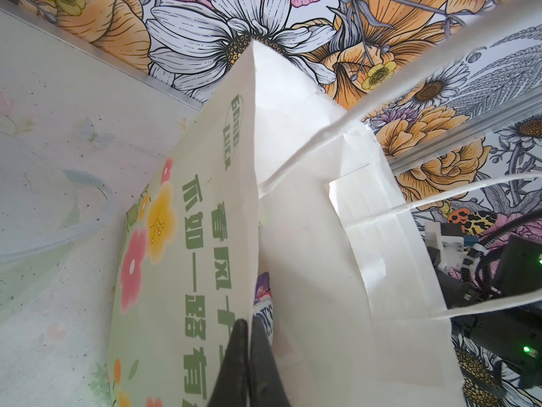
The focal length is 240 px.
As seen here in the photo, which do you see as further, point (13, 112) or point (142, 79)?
point (142, 79)

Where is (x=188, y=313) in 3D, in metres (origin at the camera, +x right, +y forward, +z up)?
(-0.040, 0.115, -0.049)

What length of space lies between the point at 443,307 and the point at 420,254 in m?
0.038

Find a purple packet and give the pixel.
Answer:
(263, 286)

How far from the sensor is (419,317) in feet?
0.614

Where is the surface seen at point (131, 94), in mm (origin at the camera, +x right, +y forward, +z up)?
(-223, 363, 163)

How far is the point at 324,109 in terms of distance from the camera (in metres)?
0.164

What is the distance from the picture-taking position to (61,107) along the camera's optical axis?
0.283m

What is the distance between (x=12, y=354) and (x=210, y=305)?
0.771 ft

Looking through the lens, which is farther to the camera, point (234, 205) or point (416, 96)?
point (416, 96)

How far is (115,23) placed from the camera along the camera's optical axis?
0.339 m

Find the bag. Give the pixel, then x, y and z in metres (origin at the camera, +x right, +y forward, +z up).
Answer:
(309, 249), at (0.035, 0.237, -0.040)

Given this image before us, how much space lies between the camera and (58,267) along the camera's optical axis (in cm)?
23.4

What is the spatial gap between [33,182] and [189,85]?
303 millimetres

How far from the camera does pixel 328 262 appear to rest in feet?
0.745

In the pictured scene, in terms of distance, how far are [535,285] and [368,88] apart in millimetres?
400

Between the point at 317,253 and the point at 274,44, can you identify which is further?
the point at 274,44

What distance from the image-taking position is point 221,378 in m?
0.067

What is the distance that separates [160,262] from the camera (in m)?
0.149
